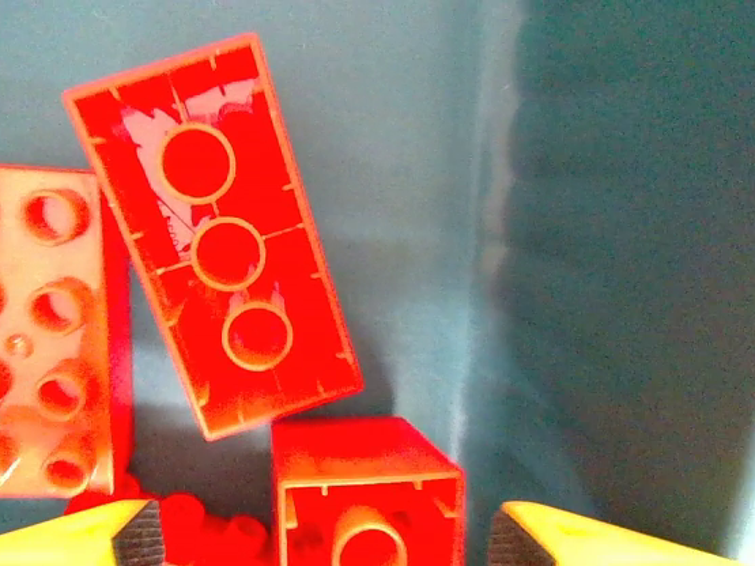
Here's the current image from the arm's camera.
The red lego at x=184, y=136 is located 0.07 meters from the end effector's fingertips.
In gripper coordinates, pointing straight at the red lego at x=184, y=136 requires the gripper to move up.
